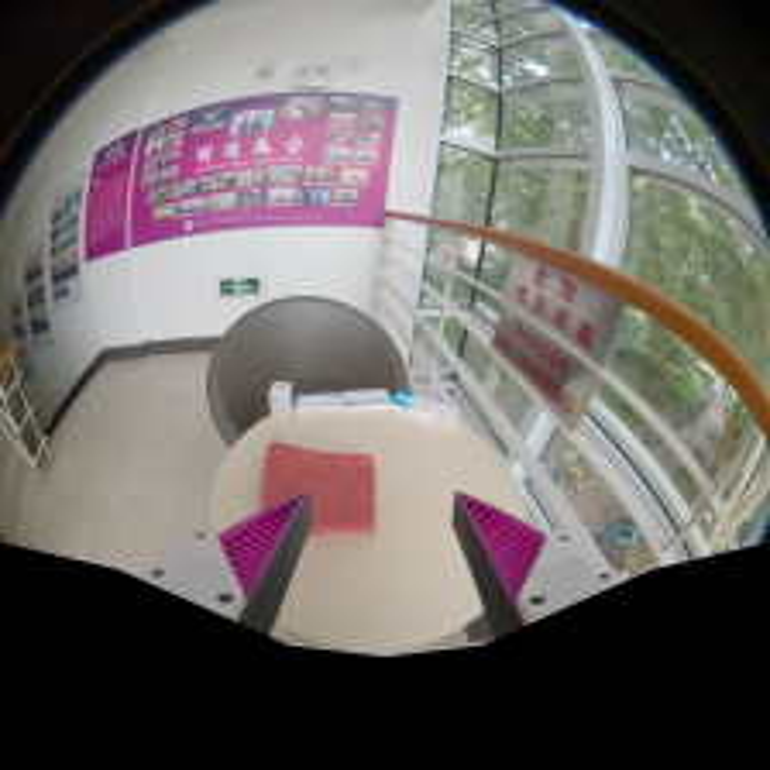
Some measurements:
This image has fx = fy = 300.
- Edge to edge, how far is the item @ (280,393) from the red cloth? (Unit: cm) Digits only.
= 13.1
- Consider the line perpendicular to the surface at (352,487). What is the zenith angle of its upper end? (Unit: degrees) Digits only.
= 8
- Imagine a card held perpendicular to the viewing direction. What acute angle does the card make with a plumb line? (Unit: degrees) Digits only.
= 33
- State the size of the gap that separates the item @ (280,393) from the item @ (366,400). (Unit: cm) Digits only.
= 13.4
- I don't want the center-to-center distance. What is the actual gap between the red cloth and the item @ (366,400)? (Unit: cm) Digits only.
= 17.6
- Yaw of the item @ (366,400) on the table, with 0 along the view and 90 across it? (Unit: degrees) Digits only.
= 73
